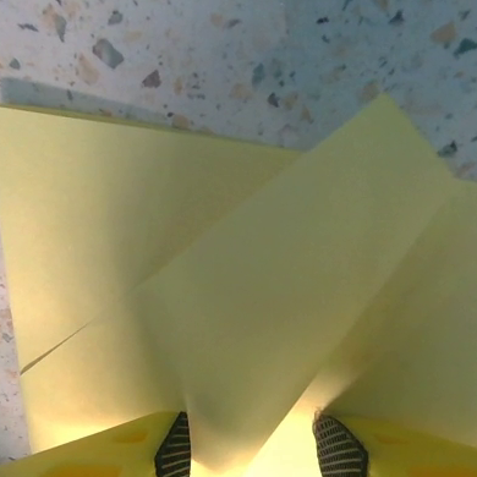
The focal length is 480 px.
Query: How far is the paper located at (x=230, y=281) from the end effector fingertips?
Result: 3.3 cm.
